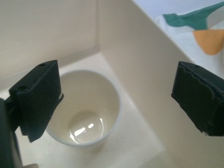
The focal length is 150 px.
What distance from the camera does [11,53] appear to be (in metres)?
0.22

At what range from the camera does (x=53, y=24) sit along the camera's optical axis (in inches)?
8.56

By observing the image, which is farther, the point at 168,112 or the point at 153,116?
the point at 153,116

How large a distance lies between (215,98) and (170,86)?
0.09m

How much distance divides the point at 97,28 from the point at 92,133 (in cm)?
17.3

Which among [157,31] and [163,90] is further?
[163,90]

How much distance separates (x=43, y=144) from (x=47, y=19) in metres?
0.17

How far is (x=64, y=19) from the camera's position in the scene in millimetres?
221

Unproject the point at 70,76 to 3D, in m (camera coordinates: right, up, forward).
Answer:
(-0.046, 0.008, 0.167)

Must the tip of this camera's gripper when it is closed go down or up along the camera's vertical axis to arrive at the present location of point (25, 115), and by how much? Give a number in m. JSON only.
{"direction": "down", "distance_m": 0.020}

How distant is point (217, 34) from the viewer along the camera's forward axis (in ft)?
0.93

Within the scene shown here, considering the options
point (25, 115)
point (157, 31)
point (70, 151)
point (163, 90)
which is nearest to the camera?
point (25, 115)

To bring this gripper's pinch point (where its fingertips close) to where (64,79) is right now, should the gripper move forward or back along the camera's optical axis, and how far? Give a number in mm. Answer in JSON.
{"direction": "forward", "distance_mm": 58}

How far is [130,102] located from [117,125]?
4.4 cm

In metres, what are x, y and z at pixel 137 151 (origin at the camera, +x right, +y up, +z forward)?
(0.036, -0.095, 0.213)

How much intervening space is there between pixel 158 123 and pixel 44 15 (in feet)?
0.70

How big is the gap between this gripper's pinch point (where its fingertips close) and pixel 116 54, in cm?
13.7

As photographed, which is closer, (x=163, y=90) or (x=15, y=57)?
(x=163, y=90)

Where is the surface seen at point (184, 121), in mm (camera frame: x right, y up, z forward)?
(76, -39, 160)

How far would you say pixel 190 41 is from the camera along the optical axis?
272mm

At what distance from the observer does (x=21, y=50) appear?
0.23 m

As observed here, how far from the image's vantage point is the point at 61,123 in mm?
199

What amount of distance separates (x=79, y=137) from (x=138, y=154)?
0.281ft

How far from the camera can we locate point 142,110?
9.17 inches

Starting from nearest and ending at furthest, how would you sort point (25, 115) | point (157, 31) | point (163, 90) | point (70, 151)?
point (25, 115) < point (157, 31) < point (163, 90) < point (70, 151)

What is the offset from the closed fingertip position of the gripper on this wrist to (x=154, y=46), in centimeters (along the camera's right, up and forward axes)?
(4.2, 3.4, 4.8)

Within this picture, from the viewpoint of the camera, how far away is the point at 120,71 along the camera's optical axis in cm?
24.7
